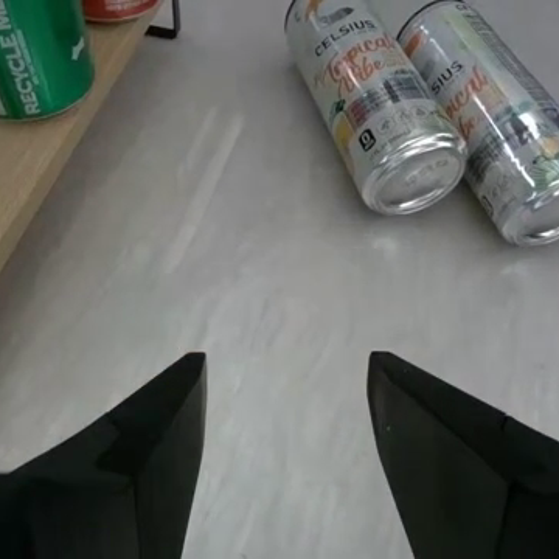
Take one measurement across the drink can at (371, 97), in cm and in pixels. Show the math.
Physical size ≈ 5.3 cm
Edge pixels: (325, 120), (419, 75)
Size in pixels = √((419 − 325)² + (120 − 75)²) = 104 px
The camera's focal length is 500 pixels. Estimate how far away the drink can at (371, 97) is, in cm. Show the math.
Depth = focal length × physical size / size in pixels = 500 × 5.3 / 104 = 25.5 cm
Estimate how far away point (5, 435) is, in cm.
21.1
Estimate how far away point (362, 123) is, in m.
0.259
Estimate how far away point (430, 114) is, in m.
0.249
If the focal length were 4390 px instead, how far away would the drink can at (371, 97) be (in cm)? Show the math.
Depth = focal length × physical size / size in pixels = 4390 × 5.3 / 104 = 223.7 cm
